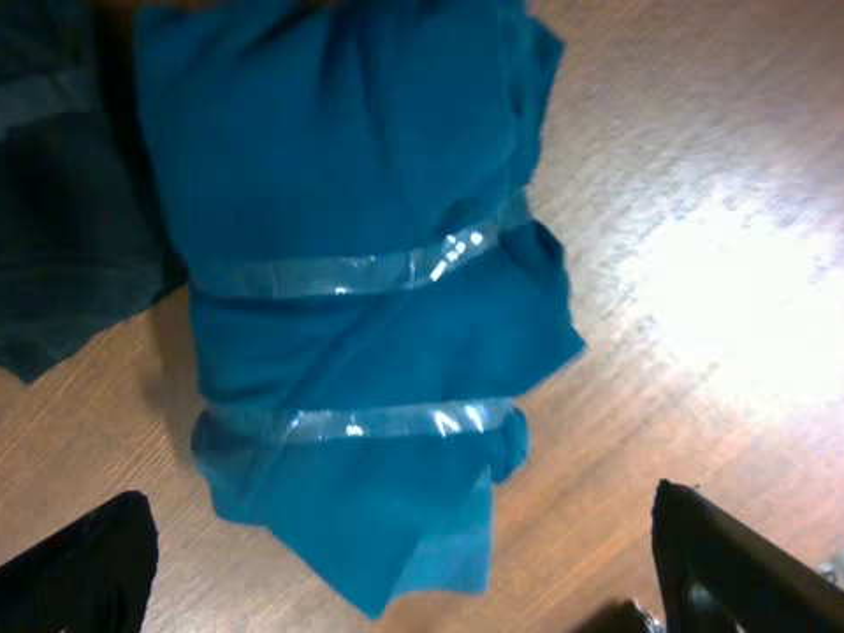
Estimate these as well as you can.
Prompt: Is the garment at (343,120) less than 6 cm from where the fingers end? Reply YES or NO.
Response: NO

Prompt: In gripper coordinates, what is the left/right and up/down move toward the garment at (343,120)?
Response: 1.0 cm to the left, then 5.5 cm up

